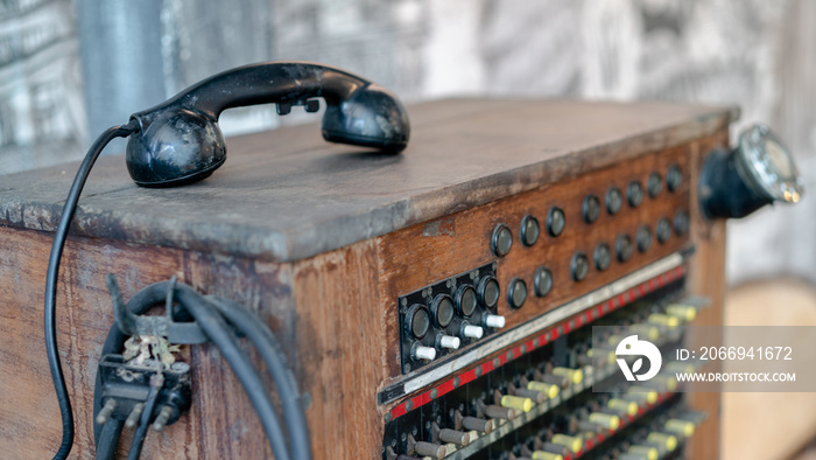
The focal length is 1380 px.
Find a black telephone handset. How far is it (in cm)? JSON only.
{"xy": [198, 111], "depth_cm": 100.2}
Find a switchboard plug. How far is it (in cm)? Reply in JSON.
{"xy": [141, 391], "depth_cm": 92.9}
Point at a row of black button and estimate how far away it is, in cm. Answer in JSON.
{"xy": [586, 211], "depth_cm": 121.8}
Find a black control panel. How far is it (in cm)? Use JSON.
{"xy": [448, 316], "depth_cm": 102.4}
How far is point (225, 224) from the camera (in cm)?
88.5
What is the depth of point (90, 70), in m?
1.327
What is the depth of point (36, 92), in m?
1.349
